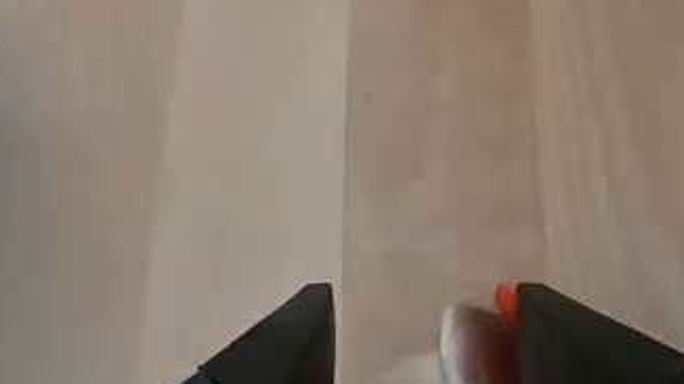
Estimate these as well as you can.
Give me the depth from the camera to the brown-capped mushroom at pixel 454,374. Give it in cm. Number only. 12.7
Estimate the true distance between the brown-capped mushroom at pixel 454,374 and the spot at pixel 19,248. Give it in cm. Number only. 11.0
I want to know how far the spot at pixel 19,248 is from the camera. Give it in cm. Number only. 16.8
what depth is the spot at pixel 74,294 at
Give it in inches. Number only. 6.4
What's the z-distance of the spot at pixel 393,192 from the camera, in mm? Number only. 165
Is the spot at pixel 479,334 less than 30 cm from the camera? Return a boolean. true
